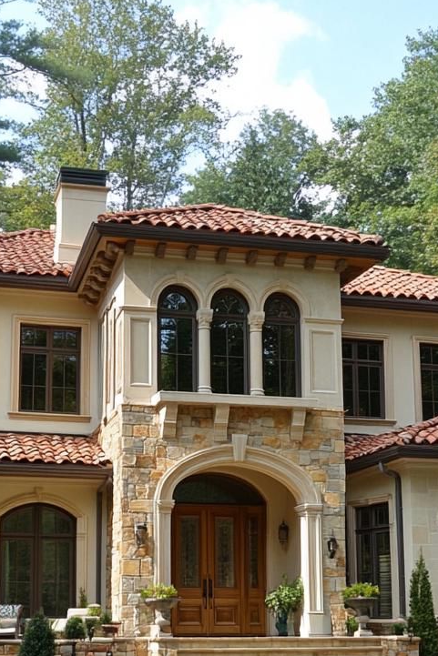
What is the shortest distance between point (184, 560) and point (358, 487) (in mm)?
3428

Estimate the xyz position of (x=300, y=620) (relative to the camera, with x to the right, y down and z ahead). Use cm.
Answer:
(132, 474, 1699)

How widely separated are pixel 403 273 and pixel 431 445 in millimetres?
7833

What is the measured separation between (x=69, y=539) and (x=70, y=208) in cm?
694

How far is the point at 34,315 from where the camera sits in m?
19.8

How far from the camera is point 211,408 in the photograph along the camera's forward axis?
55.5ft

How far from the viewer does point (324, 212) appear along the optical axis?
40.5 m

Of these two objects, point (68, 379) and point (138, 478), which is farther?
point (68, 379)

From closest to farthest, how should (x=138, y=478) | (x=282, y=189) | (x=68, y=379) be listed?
1. (x=138, y=478)
2. (x=68, y=379)
3. (x=282, y=189)

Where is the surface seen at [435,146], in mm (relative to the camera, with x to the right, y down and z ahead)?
(7150, -5945, 35938)

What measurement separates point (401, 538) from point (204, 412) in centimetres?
396

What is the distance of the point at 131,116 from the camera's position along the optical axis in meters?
38.8

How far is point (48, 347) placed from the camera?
19.8 m

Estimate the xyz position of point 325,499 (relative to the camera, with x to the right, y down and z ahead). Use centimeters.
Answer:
(174, 279, 1723)

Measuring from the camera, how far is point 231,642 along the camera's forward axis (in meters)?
15.6

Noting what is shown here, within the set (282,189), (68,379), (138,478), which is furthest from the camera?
(282,189)

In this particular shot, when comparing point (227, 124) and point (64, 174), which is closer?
point (64, 174)

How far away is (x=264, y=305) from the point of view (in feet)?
59.0

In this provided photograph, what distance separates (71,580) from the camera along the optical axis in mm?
17979

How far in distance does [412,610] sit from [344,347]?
593 cm

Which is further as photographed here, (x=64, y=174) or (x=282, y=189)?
(x=282, y=189)

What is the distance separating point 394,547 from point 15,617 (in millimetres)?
6358

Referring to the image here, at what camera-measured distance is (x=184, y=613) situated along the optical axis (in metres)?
18.5
